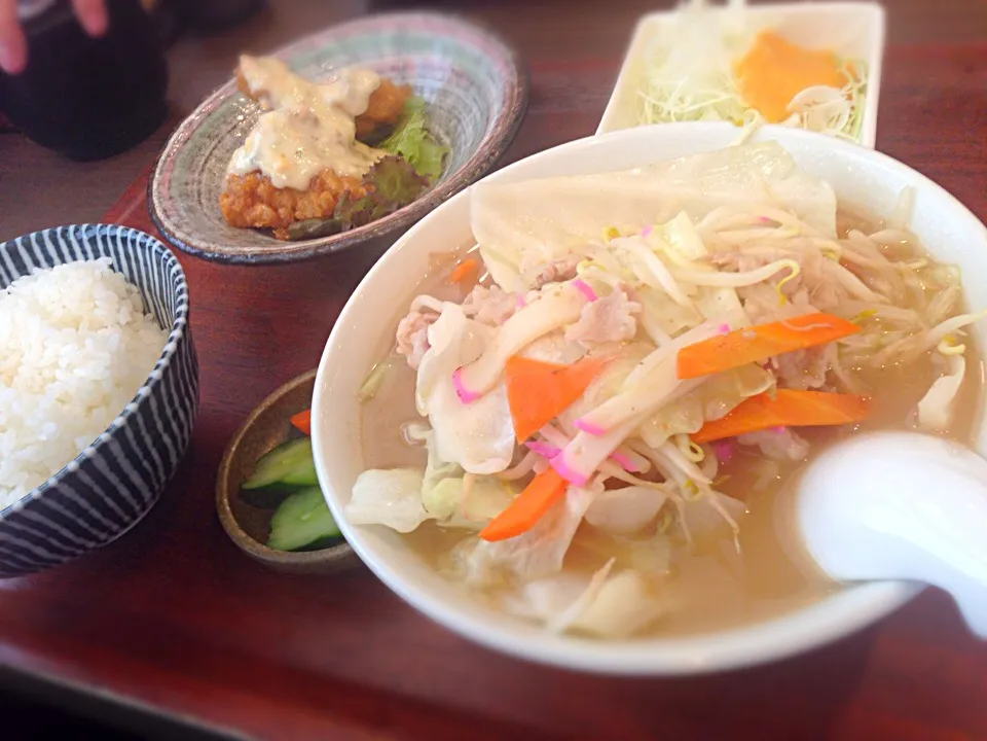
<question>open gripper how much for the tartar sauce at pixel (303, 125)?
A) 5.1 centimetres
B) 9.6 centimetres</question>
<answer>A)</answer>
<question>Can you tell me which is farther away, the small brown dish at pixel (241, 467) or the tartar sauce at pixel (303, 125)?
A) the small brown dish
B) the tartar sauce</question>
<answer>B)</answer>
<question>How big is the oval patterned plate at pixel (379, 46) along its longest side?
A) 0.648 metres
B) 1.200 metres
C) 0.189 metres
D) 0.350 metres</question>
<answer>C)</answer>
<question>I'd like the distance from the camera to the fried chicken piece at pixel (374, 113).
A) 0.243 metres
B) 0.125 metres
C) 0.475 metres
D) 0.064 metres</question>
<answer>C)</answer>
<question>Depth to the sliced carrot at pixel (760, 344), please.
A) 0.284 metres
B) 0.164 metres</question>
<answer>A)</answer>
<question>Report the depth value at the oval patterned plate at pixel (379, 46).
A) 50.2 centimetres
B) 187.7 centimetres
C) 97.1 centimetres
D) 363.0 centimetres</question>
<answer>A)</answer>
